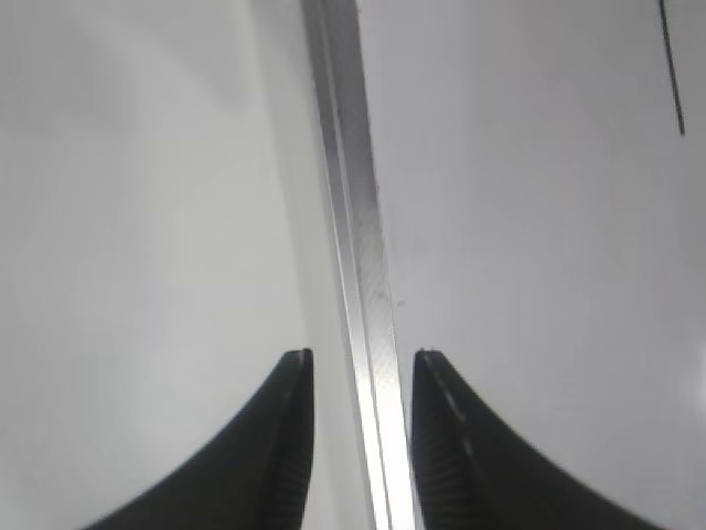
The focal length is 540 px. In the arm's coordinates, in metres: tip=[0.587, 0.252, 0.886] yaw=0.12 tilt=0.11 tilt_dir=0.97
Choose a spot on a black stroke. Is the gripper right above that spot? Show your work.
Black stroke: pixel (672, 66)
Where the gripper would land: (342, 258)
Gap right in the image ≈ 0.125 m
Gap up in the image ≈ 0.076 m
Image right, in the arm's axes = (cos(yaw), sin(yaw)) = (cos(0.12), sin(0.12)) = (0.993, 0.120)
Image up, in the arm's axes = (-sin(yaw), cos(yaw)) = (-0.120, 0.993)
Move = gap right · image right + gap up · image up = 0.125 · (0.993, 0.120) + 0.076 · (-0.120, 0.993) = (0.115, 0.090) m
New position = tip + move = (0.587, 0.252) + (0.115, 0.090) = (0.702, 0.342) m
Length of the move = √(0.115² + 0.090²) = 0.146 m
Lined up (within 0.02 m)? 0.146 ≥ 0.02, so no
